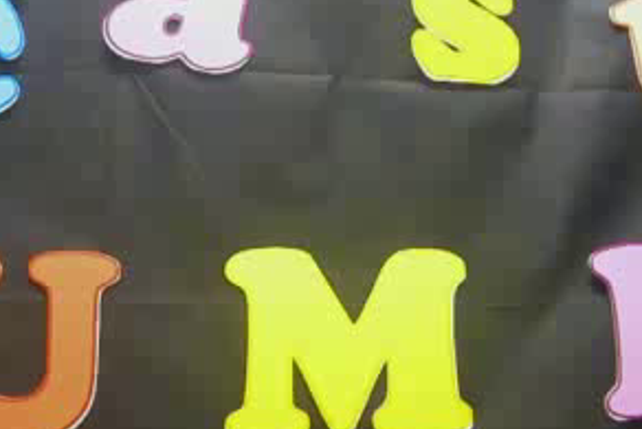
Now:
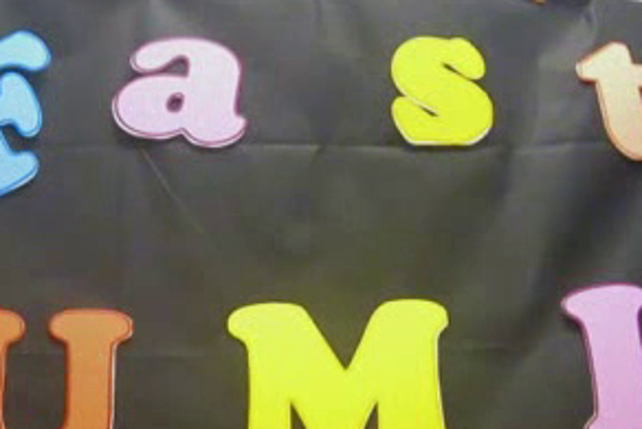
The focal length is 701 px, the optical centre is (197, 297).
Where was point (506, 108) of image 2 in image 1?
[534, 49]
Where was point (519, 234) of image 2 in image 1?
[543, 184]
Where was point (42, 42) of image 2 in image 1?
out of view
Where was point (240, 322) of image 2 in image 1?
[239, 268]
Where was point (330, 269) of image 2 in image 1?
[339, 212]
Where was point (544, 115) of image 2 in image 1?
[573, 59]
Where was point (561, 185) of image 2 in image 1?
[589, 135]
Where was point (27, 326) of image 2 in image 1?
[5, 269]
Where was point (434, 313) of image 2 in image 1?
[450, 265]
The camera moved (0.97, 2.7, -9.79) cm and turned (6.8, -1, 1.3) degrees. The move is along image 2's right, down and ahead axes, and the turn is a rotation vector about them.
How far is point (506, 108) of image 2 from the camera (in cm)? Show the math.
Match in image 1: (534, 49)
Lens distortion: too large to triangulate
Depth ≈ 114.3 cm
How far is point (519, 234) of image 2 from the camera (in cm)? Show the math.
Match in image 1: (543, 184)
Lens distortion: too large to triangulate
Depth ≈ 106.0 cm
